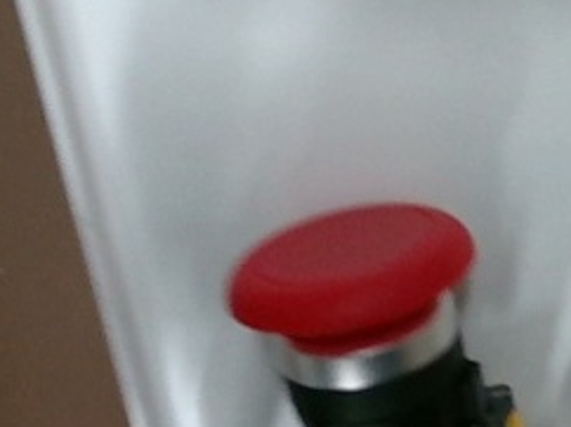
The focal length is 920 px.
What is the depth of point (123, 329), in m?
0.232
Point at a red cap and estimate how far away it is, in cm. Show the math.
Pixel: (352, 279)
Edges: (334, 214), (372, 345)
Span in the image = √((372 - 334)² + (345 - 214)²) = 136 px
Physical span ≈ 2.7 cm
Depth = focal length · physical span / span in the image = 920 · 2.7 / 136 = 18.3 cm
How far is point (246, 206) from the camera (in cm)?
21.9
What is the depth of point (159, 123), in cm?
21.8
